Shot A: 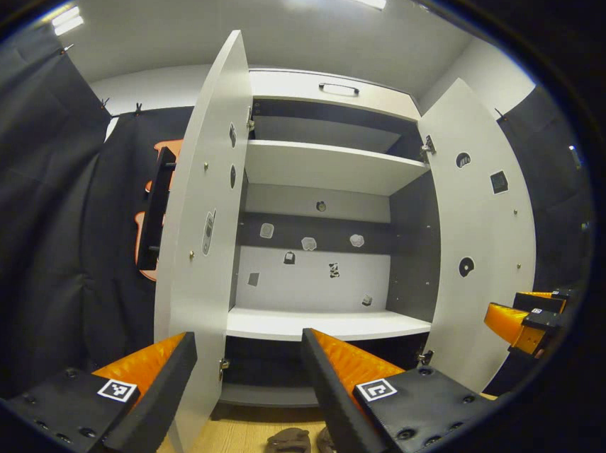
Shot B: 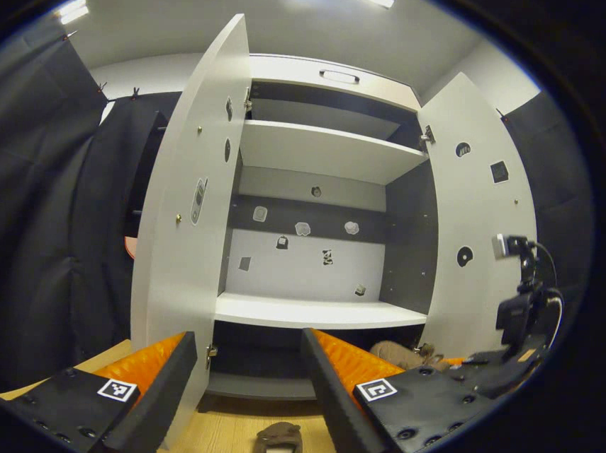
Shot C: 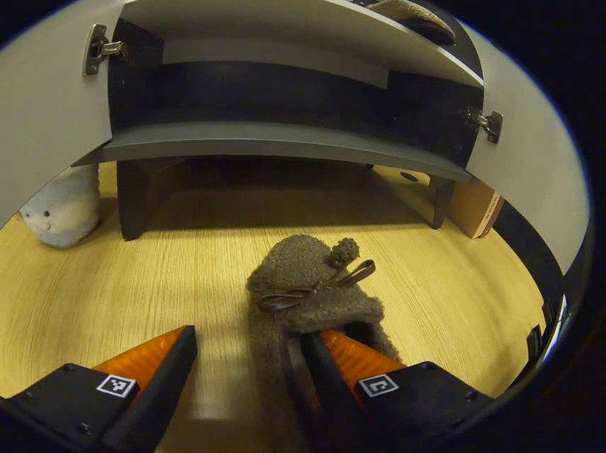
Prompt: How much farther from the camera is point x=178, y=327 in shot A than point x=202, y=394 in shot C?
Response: 5.5 centimetres

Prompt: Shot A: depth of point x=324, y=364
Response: 10.0 centimetres

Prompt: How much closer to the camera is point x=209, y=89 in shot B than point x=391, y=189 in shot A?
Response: 55.4 centimetres

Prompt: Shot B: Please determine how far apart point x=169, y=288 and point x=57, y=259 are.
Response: 91.0 centimetres

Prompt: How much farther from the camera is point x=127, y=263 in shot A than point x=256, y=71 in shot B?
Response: 24.0 centimetres

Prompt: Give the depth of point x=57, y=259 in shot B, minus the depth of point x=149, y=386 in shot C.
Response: 43.1 centimetres

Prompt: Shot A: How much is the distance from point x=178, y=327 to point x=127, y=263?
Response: 86.7 centimetres

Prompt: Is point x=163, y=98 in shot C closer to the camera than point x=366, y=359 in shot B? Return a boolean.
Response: False

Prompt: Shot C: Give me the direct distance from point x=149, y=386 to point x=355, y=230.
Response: 26.2 centimetres

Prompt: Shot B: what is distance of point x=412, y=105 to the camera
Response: 55.8 centimetres

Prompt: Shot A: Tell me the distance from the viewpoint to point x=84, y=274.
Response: 61.6 centimetres

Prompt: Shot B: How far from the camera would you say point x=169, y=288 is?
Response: 16.2 centimetres

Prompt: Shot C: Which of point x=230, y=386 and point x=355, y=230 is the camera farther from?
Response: Point x=355, y=230

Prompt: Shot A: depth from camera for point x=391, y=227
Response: 77.5 centimetres

